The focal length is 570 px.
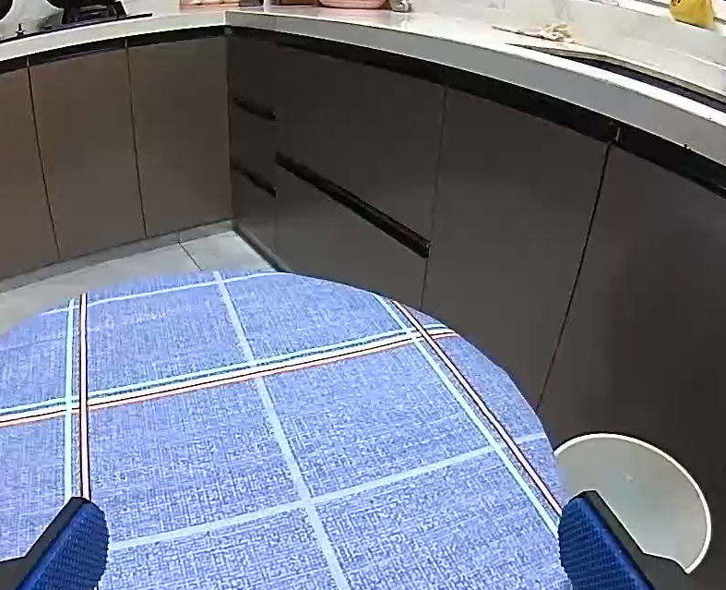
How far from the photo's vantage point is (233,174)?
1.821 m

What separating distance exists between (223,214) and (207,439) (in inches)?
62.56

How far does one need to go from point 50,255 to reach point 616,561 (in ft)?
6.052

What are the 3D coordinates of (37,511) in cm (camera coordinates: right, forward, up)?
(-22.5, 32.3, -14.6)

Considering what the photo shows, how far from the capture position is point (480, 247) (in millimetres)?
942

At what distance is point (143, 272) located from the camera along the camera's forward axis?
1.678 meters

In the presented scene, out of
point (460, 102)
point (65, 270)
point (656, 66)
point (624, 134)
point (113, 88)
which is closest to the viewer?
point (624, 134)

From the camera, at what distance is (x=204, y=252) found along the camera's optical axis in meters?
1.800

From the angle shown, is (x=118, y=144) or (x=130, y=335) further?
(x=118, y=144)

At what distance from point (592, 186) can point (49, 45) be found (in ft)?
4.709

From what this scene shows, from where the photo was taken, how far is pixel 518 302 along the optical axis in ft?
2.932

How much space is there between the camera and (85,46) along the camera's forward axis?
4.519 feet

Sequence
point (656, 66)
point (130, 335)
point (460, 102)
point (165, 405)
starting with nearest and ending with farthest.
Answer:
1. point (165, 405)
2. point (130, 335)
3. point (460, 102)
4. point (656, 66)

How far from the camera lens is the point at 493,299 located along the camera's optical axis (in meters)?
0.947

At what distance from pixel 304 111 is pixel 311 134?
0.062 m

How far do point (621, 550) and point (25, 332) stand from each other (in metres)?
0.563

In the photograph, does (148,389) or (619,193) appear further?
(619,193)

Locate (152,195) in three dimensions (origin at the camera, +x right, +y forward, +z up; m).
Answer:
(-0.672, 1.720, 0.331)

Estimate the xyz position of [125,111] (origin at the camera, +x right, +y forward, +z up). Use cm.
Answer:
(-70.4, 154.0, 56.7)

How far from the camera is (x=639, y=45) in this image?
3.546 ft

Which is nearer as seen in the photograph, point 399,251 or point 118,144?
point 399,251

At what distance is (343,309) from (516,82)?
461 millimetres

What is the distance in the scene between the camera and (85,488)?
0.347 metres
